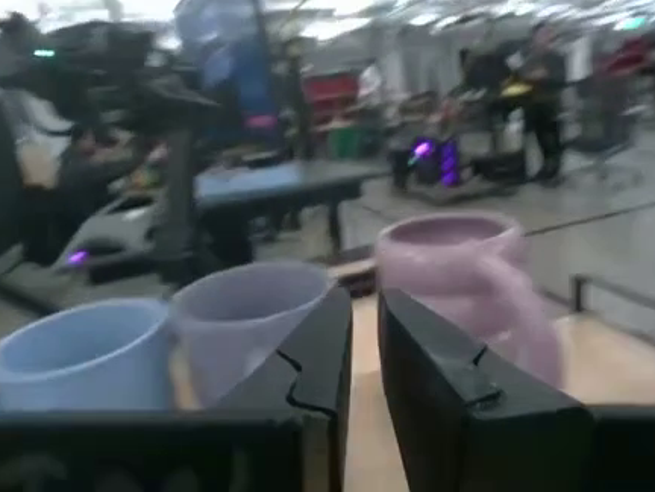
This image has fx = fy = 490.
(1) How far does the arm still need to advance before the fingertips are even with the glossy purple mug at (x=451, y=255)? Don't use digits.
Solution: Fourteen centimetres
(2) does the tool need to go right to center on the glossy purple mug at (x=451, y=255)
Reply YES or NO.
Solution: YES
